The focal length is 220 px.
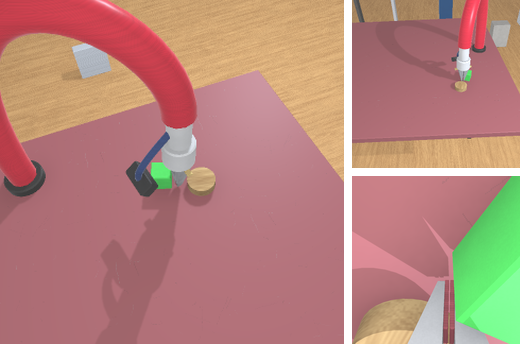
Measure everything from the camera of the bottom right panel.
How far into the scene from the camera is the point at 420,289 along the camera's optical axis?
11.6 centimetres

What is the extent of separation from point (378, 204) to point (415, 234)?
0.02 meters

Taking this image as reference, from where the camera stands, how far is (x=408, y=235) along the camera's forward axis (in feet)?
0.32

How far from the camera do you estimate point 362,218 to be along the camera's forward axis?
0.310 ft

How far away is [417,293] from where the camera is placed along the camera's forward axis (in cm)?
11.8

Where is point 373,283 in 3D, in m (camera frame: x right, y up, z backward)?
(-0.032, -0.012, -0.115)

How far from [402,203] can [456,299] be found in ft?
0.15

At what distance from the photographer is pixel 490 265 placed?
0.06 metres

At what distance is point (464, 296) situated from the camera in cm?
7.0

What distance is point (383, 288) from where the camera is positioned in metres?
0.12

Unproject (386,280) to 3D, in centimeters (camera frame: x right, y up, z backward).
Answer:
(-2.5, -1.0, -11.3)

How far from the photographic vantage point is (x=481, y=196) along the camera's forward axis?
3.42 inches

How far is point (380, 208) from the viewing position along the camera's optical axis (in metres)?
0.09

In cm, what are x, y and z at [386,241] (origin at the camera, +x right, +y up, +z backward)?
(-2.3, 0.9, -10.0)

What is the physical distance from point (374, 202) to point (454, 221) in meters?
0.03
